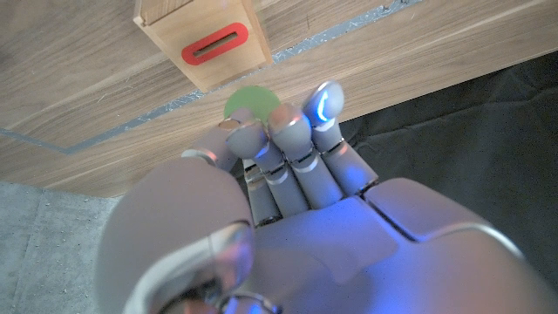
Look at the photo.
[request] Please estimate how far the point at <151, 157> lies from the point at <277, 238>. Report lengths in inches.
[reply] 20.1 in
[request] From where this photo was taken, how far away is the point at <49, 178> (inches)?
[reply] 18.3 in
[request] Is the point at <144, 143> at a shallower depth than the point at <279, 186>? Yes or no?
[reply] no
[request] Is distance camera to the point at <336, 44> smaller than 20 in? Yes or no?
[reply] yes
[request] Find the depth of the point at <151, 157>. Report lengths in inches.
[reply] 18.9 in
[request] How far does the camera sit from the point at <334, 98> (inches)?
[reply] 3.1 in
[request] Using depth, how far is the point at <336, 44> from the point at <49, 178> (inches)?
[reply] 27.1 in
